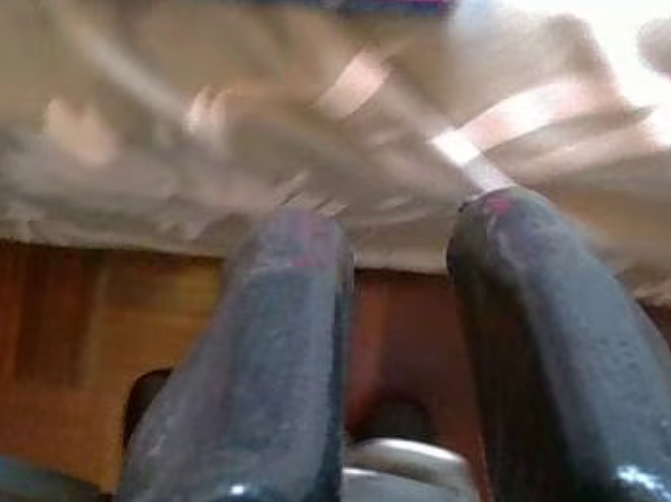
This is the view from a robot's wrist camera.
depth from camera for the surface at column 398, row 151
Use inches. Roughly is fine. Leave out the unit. 11
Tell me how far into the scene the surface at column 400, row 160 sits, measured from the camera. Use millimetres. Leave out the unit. 295
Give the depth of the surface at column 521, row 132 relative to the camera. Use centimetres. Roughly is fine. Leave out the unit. 28
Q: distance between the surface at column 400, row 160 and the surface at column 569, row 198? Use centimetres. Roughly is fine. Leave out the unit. 7
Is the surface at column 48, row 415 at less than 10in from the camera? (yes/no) No.
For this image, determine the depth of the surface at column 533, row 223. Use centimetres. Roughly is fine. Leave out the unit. 8
